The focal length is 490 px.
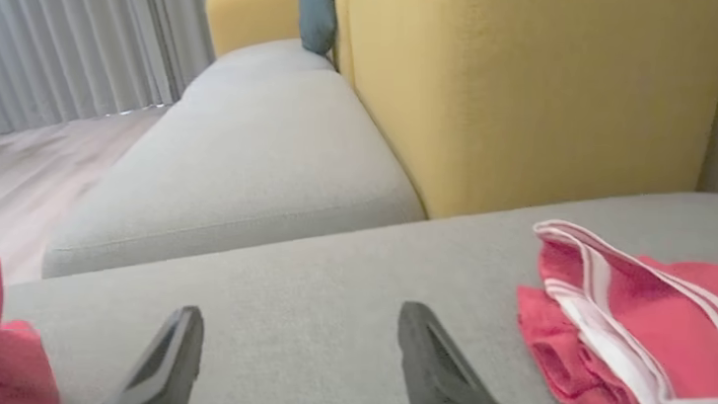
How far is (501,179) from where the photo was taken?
0.609 m

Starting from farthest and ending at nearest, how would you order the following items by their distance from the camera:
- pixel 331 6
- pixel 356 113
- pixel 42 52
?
pixel 42 52 > pixel 331 6 > pixel 356 113

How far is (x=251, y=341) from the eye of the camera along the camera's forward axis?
31.7 centimetres

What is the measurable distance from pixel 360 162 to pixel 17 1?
377.4 centimetres

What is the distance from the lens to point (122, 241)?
24.96 inches

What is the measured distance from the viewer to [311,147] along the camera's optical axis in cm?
81.7

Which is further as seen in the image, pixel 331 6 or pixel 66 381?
pixel 331 6

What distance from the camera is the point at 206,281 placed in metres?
0.410

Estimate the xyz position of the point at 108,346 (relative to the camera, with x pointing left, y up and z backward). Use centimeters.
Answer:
(18.3, -10.4, -32.6)

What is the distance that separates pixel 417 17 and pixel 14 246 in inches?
61.02

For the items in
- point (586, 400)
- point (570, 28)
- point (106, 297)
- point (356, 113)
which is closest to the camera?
point (586, 400)

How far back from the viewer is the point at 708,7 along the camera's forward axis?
559 millimetres

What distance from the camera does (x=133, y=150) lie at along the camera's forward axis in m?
0.984

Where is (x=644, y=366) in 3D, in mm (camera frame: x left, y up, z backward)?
(-133, -77, -234)

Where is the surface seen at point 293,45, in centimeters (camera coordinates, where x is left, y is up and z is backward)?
(31.8, 72.9, -241.9)

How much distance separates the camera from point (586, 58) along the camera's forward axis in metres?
0.559

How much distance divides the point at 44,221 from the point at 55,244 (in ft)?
4.262

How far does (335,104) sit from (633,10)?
0.663m

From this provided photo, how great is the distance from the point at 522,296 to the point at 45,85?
13.681 ft

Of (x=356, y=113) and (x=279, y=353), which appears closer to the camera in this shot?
(x=279, y=353)

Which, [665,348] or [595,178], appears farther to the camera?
[595,178]

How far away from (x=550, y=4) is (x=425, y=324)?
20.45 inches

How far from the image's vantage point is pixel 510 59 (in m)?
0.557
